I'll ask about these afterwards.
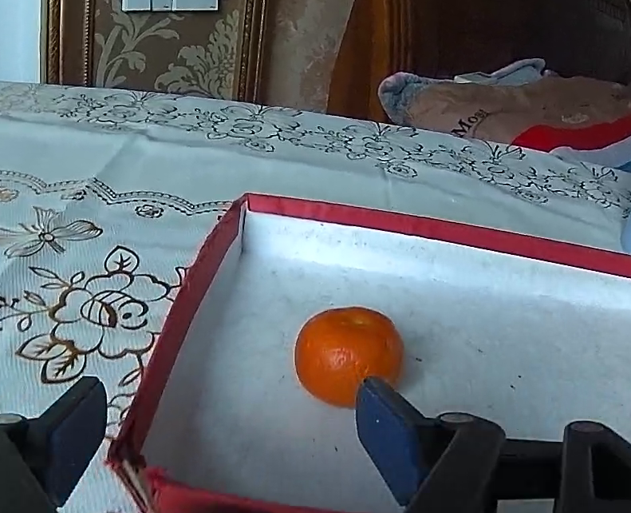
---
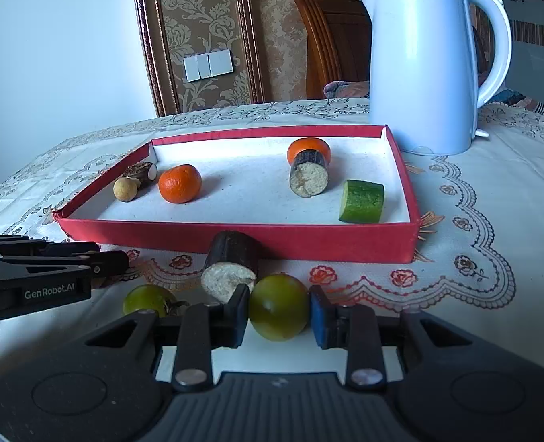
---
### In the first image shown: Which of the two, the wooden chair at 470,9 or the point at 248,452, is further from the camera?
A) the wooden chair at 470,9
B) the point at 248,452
A

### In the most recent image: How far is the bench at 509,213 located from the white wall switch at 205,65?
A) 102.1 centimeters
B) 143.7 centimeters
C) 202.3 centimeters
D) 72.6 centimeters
A

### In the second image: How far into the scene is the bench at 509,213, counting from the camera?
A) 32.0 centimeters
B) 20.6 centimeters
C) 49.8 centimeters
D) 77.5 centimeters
B

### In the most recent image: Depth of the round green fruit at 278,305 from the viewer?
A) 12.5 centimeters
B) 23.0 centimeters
A

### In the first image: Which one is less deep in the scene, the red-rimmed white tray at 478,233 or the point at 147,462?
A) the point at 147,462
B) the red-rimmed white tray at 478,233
A

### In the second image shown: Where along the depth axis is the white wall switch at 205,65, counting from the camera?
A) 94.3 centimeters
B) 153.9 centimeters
A

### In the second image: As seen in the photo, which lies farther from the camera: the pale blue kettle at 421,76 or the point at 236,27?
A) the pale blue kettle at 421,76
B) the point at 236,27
B

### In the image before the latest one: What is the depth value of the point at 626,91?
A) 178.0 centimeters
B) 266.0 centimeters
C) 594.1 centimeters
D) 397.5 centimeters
A

